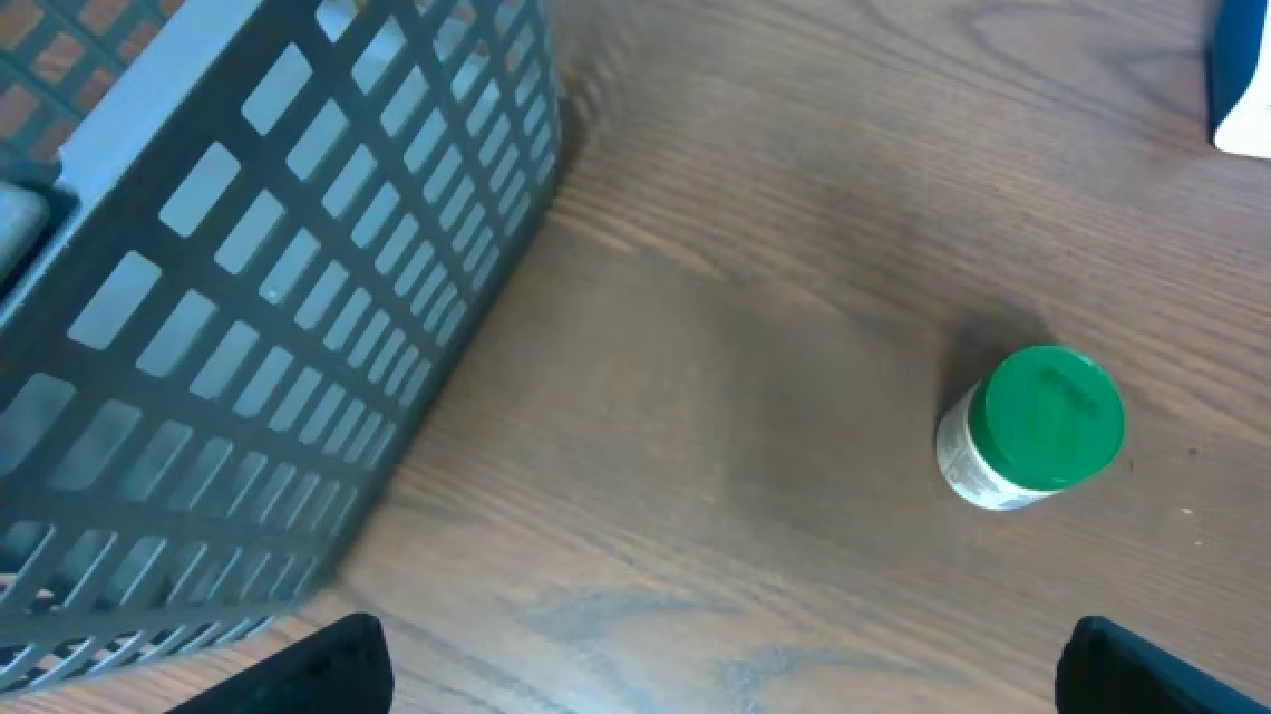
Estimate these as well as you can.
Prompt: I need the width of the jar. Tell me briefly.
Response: Measured across, the jar comes to 61 mm.

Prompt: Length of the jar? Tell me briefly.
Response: The span of the jar along its longest direction is 98 mm.

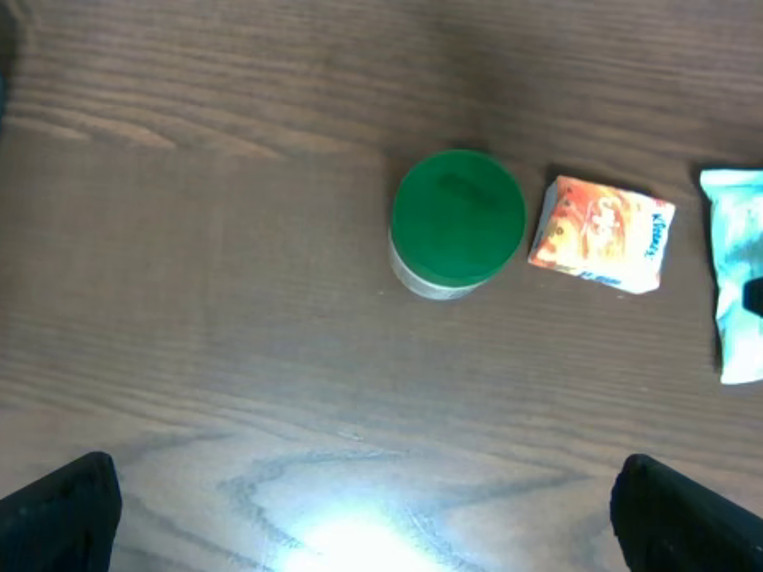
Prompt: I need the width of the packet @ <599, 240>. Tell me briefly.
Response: Measured across, the packet @ <599, 240> comes to 71 mm.

